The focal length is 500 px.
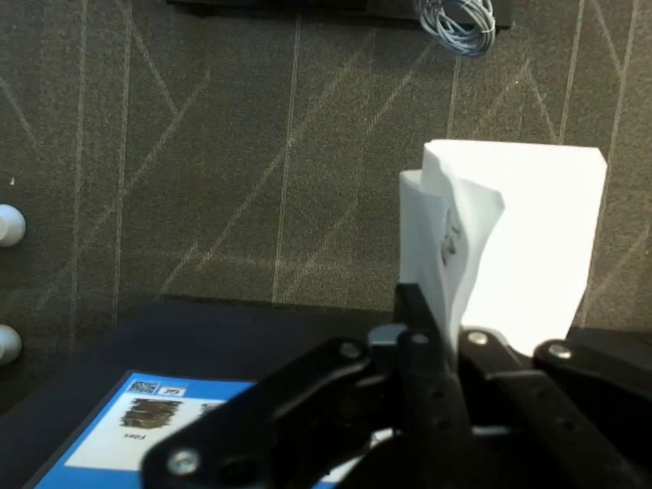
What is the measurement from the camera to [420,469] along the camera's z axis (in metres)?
0.076

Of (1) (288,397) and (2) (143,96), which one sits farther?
(2) (143,96)

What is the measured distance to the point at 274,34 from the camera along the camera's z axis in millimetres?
937

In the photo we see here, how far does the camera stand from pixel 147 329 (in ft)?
2.339

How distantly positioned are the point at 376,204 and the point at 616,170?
486 mm

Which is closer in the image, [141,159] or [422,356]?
[422,356]

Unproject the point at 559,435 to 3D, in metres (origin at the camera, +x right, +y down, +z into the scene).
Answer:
(0.040, 0.033, 0.085)

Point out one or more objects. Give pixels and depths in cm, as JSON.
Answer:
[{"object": "paper", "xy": [531, 231], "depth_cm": 12.7}]

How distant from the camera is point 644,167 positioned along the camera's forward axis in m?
0.997

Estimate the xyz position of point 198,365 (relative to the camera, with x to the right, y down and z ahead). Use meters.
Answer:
(-0.151, 0.143, 0.592)

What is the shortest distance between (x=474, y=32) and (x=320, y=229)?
1.474 feet

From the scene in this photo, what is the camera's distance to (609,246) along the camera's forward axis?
3.328ft

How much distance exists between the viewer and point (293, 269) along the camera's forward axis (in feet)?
3.247

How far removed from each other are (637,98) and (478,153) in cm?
105.1

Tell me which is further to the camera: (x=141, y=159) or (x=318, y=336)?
(x=141, y=159)

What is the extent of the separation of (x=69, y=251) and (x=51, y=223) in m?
0.063

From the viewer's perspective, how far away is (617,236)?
1.012 m

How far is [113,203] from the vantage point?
0.960 metres
